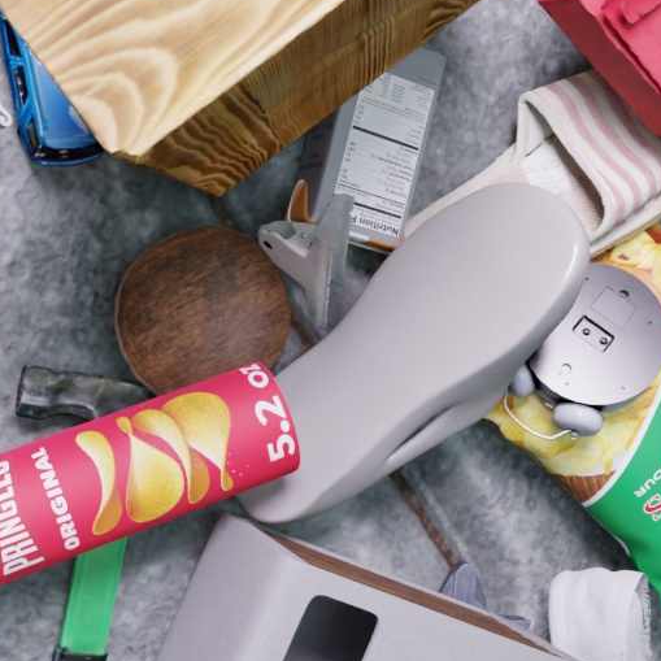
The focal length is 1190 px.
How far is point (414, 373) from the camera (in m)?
0.684
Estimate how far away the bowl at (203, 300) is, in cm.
71.1
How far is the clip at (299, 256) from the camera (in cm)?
70.7
